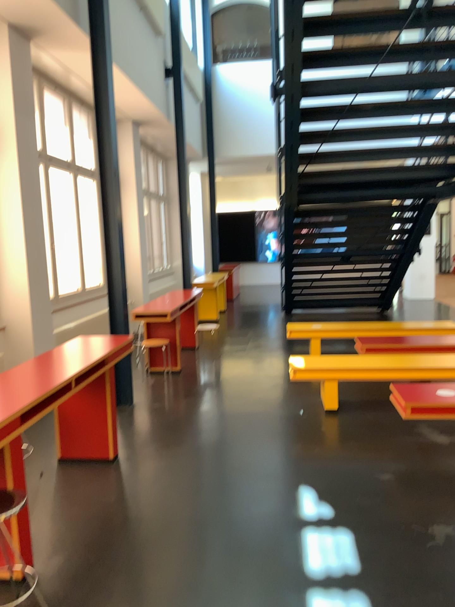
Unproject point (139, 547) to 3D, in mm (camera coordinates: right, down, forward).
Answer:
(-476, 1378, 2773)

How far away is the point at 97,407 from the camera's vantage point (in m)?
3.92

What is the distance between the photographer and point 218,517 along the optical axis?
3.05 metres

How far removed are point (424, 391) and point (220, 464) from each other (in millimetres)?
1749

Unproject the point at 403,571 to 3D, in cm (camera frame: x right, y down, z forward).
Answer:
(88, 137, 252)

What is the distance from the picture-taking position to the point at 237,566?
2596 mm

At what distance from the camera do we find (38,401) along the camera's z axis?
2.68 m

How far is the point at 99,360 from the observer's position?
138 inches

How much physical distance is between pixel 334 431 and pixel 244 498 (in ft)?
4.29

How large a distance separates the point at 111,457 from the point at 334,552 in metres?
1.92

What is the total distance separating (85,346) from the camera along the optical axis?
3.61 metres

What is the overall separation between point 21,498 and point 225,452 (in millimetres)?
1713

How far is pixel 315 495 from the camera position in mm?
3273

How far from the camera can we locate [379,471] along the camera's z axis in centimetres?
356

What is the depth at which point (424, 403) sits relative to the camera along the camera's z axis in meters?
4.03

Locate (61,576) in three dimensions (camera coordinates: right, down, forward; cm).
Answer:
(-84, 142, 257)
